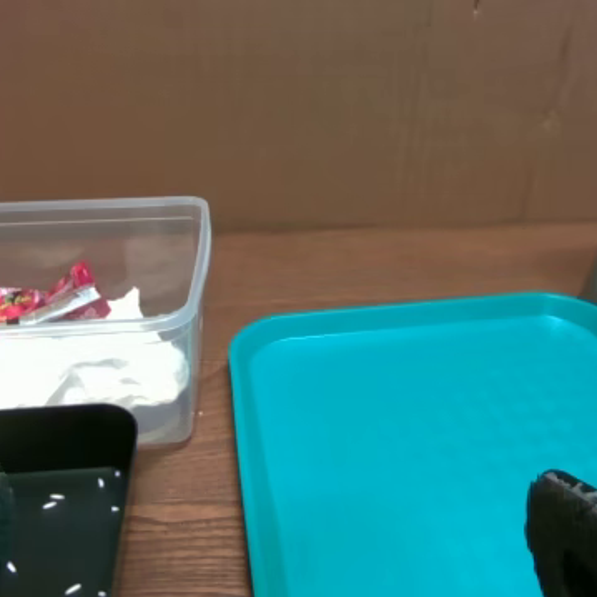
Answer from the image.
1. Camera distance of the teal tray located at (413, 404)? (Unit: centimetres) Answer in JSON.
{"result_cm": 35.9}
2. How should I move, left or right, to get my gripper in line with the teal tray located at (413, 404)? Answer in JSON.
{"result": "right"}
